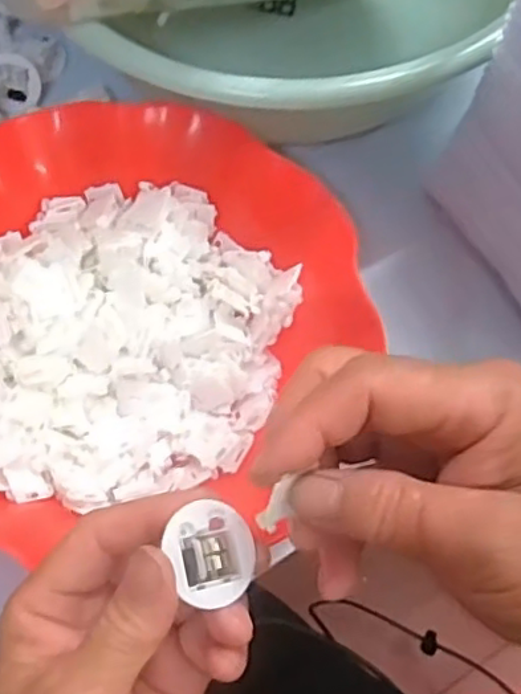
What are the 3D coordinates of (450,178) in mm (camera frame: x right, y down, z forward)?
(95, -85, 412)

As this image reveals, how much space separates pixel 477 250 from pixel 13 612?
0.295 metres

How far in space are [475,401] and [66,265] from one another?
0.222 meters

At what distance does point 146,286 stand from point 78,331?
0.039 m

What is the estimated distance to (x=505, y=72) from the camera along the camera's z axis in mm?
356

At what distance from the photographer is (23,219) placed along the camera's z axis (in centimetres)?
38.4

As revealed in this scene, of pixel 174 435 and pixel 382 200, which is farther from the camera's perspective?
pixel 382 200

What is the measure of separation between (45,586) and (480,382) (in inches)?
5.90

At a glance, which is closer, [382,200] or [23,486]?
[23,486]

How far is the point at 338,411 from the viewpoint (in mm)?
217

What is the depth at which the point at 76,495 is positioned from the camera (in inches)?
12.94

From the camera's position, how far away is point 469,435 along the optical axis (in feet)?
0.716

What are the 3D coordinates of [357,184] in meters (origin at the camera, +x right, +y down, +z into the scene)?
(0.053, -0.090, 0.446)

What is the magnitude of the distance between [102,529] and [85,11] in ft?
0.760

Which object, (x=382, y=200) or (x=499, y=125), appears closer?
(x=499, y=125)

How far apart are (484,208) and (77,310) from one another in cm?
20.8

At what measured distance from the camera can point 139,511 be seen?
241 mm

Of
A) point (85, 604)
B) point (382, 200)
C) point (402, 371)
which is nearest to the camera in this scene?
point (402, 371)

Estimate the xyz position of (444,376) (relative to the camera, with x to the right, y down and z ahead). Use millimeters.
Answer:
(51, 9, 219)

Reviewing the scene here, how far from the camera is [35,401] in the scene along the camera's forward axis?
0.345 metres

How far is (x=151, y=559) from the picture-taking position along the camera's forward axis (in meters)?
0.219

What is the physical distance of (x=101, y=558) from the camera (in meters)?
0.243

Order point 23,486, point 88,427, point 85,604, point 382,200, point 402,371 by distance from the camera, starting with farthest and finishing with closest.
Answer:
point 382,200
point 88,427
point 23,486
point 85,604
point 402,371
